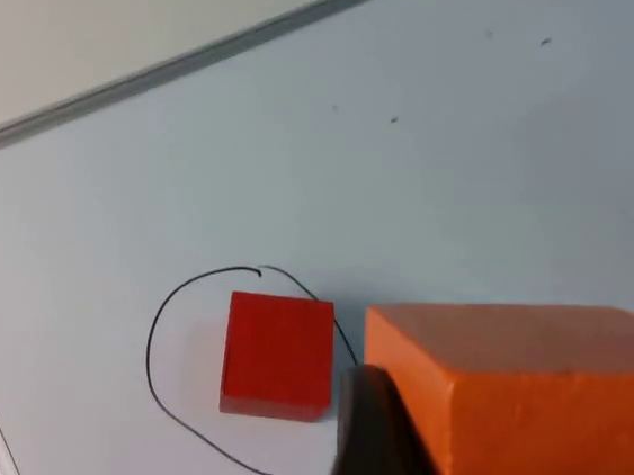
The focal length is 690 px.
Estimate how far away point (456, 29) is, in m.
0.495
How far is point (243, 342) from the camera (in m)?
0.316
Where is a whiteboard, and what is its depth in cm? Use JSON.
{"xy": [425, 145], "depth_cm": 44.4}
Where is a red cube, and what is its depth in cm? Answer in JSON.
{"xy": [279, 337], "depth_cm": 31.8}
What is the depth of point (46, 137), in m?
0.427
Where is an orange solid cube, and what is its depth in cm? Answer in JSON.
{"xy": [512, 390], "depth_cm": 8.8}
